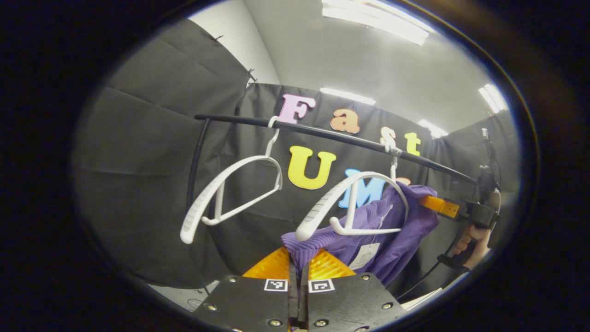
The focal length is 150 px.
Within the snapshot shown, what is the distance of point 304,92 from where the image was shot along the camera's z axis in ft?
3.886

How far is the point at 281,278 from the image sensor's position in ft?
0.214

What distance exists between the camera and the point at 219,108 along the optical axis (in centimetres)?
92.2

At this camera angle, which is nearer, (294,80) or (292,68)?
(292,68)

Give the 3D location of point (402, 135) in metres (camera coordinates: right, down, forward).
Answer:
(0.984, -0.337, 1.046)

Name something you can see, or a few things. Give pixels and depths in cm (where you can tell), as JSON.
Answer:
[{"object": "purple knit sweater", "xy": [404, 247]}, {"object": "empty white hanger", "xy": [230, 194]}, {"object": "black rail", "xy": [332, 136], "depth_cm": 28.9}]

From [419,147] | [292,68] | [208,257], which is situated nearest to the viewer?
[208,257]

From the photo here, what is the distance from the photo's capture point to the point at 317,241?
11.3 centimetres

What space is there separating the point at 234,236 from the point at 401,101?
11.650ft

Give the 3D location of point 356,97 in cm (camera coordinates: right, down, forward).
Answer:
(133.0, -170.0, 260.2)

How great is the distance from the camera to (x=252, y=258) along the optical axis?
852mm

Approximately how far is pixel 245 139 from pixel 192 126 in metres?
0.411

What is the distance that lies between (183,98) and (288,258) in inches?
40.39

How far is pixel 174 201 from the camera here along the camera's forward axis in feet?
2.131

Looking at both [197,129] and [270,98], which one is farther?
[270,98]

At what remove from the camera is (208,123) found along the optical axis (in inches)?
13.51

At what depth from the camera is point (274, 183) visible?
97.2 cm

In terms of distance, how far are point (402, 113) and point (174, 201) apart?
156.27 inches
